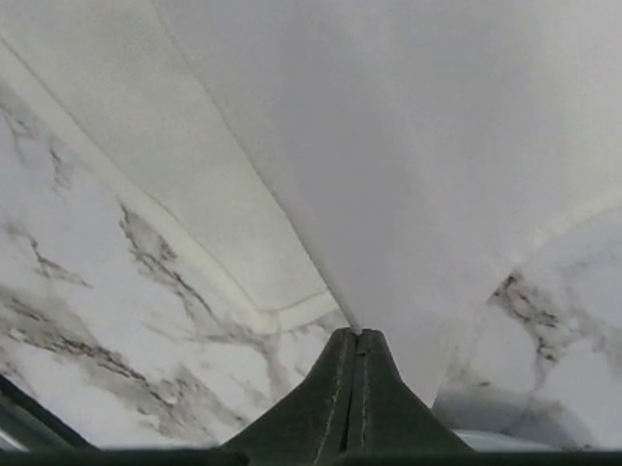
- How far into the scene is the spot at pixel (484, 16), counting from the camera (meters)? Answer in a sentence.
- From the viewpoint of this photo, the spot at pixel (484, 16) is 0.17 meters away.
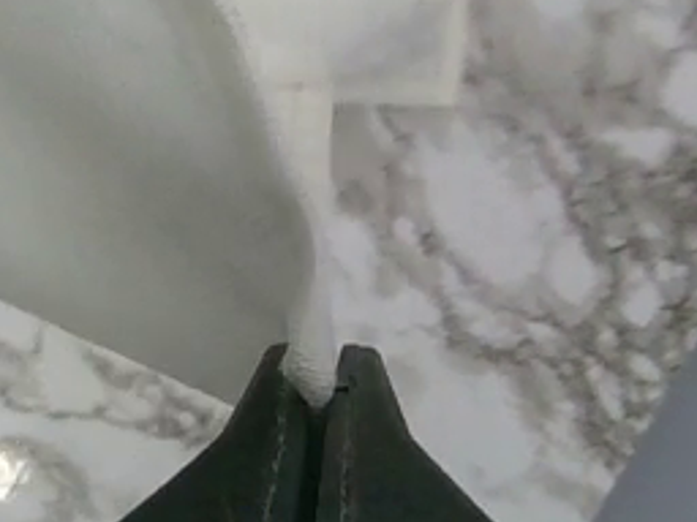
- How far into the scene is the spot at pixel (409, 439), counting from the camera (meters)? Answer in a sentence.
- From the viewpoint of this photo, the spot at pixel (409, 439) is 0.11 meters away.
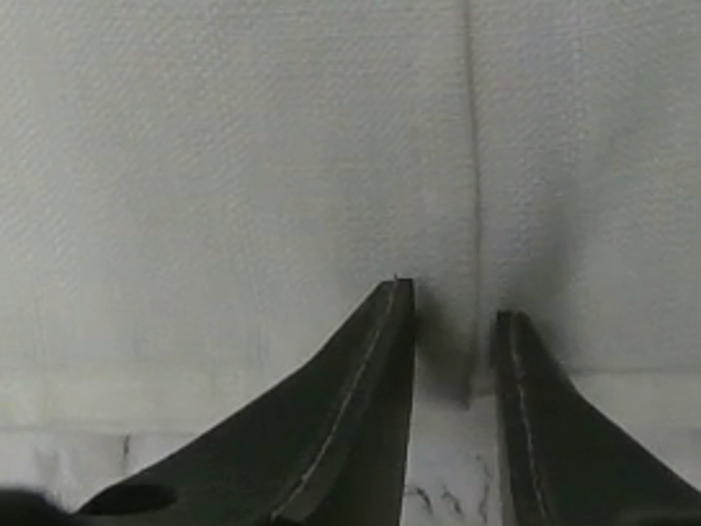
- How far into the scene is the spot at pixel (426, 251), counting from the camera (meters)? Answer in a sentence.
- From the viewpoint of this photo, the spot at pixel (426, 251) is 0.15 meters away.
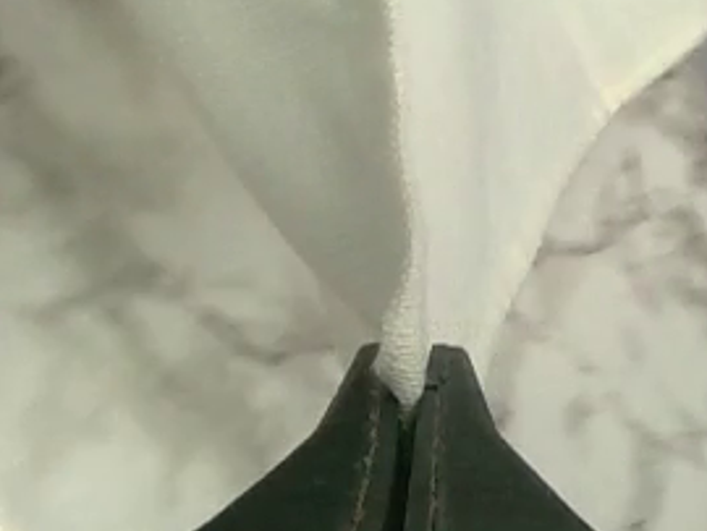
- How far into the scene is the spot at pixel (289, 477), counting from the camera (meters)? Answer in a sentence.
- From the viewpoint of this photo, the spot at pixel (289, 477) is 0.10 meters away.
